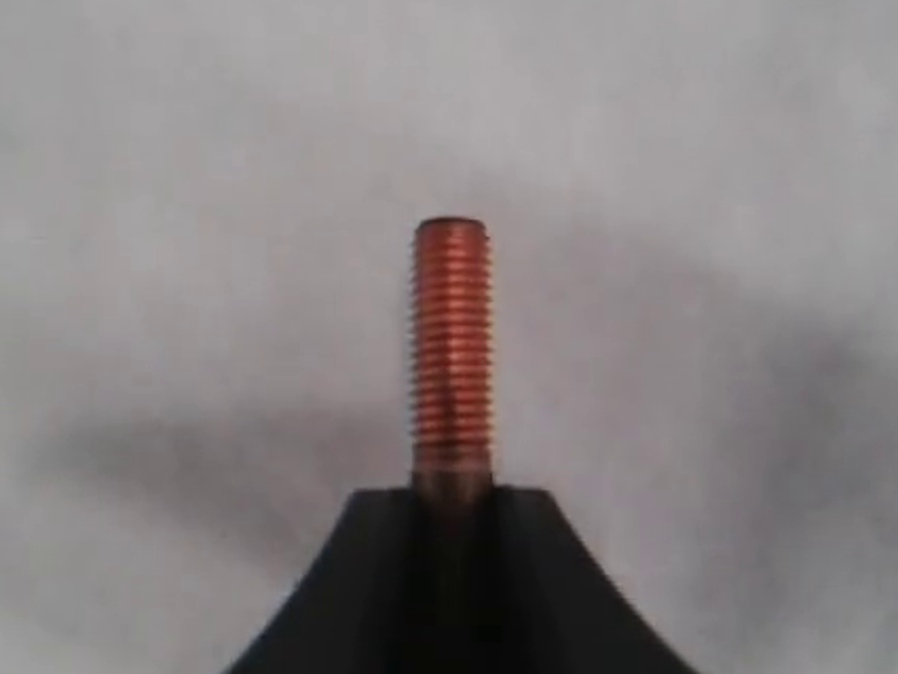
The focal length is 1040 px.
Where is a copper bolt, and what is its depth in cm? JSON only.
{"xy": [453, 345], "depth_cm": 11.0}
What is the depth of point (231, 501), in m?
0.152
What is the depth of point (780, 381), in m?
0.137
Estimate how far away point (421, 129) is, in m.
0.141
